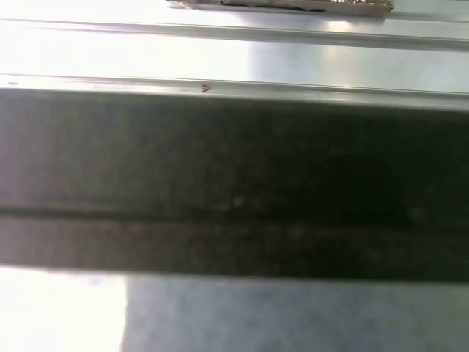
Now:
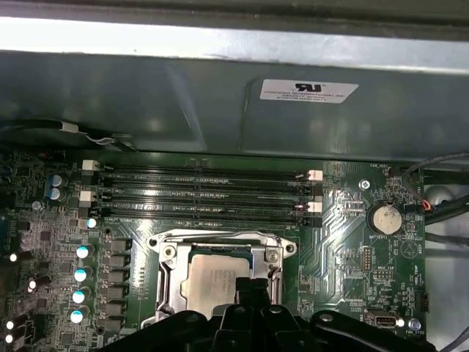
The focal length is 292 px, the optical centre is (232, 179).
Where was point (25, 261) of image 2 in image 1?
out of view
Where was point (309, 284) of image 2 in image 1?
out of view
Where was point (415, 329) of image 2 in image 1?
out of view
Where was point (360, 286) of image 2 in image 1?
out of view
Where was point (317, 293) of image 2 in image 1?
out of view
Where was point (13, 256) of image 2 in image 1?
out of view
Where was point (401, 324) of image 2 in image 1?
out of view
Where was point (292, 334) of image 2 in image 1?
on the gripper
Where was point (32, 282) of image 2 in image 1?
out of view
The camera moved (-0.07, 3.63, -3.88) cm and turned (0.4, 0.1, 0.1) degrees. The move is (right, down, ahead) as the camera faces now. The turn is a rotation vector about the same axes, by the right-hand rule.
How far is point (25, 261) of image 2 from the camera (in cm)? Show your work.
Same point in image 1: out of view, so can't triangulate
Estimated depth ≈ 19.6 cm
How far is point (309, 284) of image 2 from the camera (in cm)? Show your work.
Same point in image 1: out of view, so can't triangulate
Estimated depth ≈ 19.8 cm
